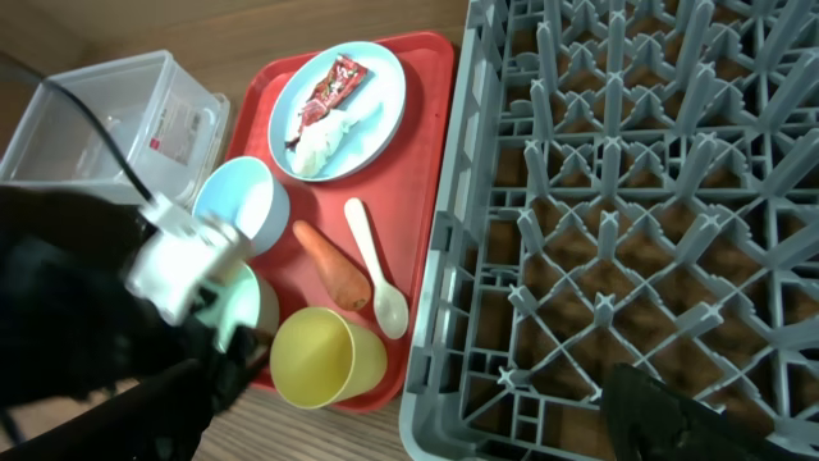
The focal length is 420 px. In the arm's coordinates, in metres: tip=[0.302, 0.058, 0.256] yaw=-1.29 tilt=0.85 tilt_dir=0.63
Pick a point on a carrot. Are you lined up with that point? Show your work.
Carrot: at (330, 261)
Spot straight below the gripper: (526, 385)
Gap right in the picture ~ -0.176 m
Gap up in the picture ~ 0.114 m
Picture right, in the arm's axes = (cos(yaw), sin(yaw)) = (cos(-1.29), sin(-1.29)) = (0.277, -0.961)
Picture up, in the arm's axes = (-sin(yaw), cos(yaw)) = (0.961, 0.277)
Move = gap right * picture right + gap up * picture up = -0.176 * (0.277, -0.961) + 0.114 * (0.961, 0.277) = (0.061, 0.201) m
Goal = tip + move = (0.302, 0.058) + (0.061, 0.201) = (0.363, 0.259) m
Distance to move = sqrt(0.061**2 + 0.201**2) = 0.210 m
Lined up (within 0.02 m)? 0.210 >= 0.02, so no
